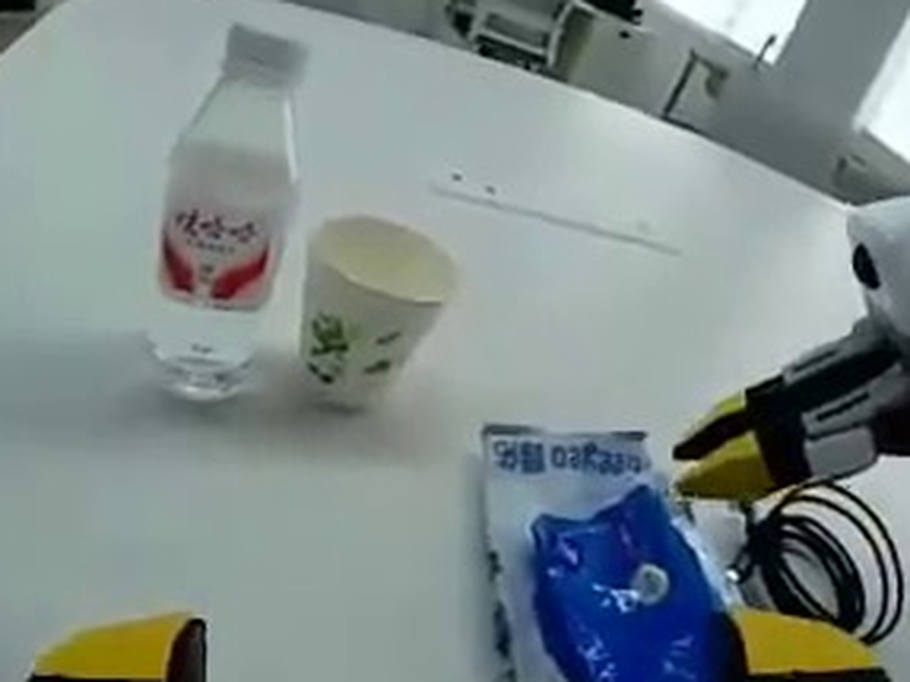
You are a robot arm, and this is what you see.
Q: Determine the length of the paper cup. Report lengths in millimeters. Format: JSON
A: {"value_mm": 89}
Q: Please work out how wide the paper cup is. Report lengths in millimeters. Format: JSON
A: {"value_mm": 61}
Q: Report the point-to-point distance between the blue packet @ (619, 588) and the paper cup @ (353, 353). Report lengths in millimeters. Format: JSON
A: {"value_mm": 165}
